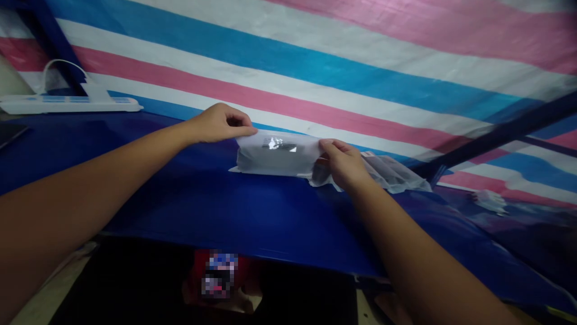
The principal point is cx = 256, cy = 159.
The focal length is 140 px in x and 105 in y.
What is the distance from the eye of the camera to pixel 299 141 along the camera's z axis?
0.280 metres

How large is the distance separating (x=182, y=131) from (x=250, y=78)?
1.000ft

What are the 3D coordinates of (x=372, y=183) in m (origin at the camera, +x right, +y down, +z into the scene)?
(0.187, 0.052, 0.228)

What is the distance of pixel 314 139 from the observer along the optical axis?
28.5 centimetres

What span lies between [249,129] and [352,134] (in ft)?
1.315

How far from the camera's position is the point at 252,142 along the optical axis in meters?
0.262

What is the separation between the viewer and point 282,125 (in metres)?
0.469

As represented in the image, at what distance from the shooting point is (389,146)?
0.475 meters

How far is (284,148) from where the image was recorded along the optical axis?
0.272 metres

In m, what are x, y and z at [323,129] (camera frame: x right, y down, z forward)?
(0.220, -0.133, 0.465)

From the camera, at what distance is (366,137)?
18.39 inches

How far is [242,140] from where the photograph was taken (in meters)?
0.264

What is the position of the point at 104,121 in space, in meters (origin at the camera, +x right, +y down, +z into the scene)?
(-0.426, -0.139, 0.395)

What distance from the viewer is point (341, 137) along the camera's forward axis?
0.470 m
